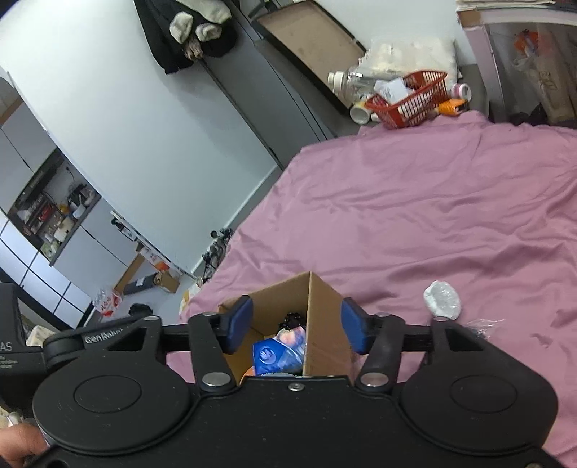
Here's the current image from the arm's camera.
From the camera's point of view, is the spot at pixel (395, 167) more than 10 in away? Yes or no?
yes
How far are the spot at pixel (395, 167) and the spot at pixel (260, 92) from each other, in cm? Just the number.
115.4
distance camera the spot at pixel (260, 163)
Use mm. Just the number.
1710
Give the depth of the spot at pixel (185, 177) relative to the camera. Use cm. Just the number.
138.3
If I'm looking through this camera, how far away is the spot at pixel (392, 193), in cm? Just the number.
41.7
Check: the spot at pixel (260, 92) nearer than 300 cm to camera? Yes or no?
yes
